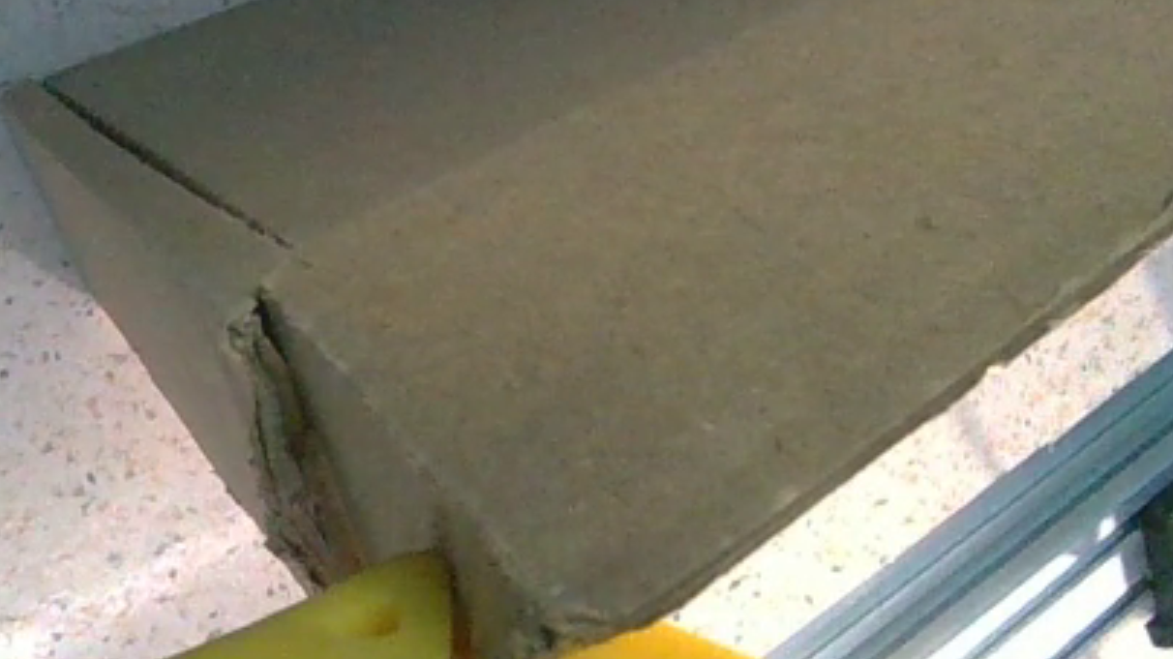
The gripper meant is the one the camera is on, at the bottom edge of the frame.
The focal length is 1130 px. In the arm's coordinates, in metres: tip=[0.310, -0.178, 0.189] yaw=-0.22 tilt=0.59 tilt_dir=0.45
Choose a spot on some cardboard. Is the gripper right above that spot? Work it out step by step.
Cardboard: at (547, 242)
Where the gripper would land: (354, 522)
Offset right in the image ~ 0.014 m
Offset up in the image ~ 0.030 m
Image right, in the arm's axes = (cos(yaw), sin(yaw)) = (cos(-0.22), sin(-0.22)) = (0.976, -0.218)
Image up, in the arm's axes = (-sin(yaw), cos(yaw)) = (0.218, 0.976)
Move = offset right * image right + offset up * image up = 0.014 * (0.976, -0.218) + 0.030 * (0.218, 0.976) = (0.020, 0.026) m
Target = tip + move = (0.310, -0.178) + (0.020, 0.026) = (0.330, -0.152) m
Length of the move = sqrt(0.020**2 + 0.026**2) = 0.033 m
Lined up (within 0.02 m)? 0.033 >= 0.02, so no
